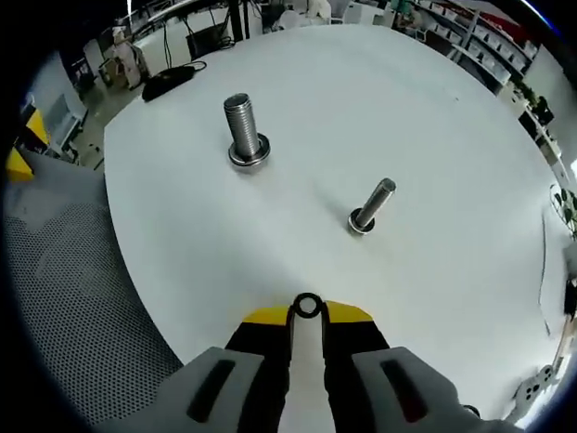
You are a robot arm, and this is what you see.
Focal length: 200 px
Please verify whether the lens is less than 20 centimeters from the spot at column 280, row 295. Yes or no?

yes

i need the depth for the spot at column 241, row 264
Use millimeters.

about 137 millimeters

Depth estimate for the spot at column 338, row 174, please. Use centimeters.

about 16.4 centimeters

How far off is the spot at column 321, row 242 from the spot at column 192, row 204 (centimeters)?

about 11.3 centimeters

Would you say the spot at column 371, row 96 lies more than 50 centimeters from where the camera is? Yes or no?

no

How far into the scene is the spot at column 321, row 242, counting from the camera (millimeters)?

about 142 millimeters

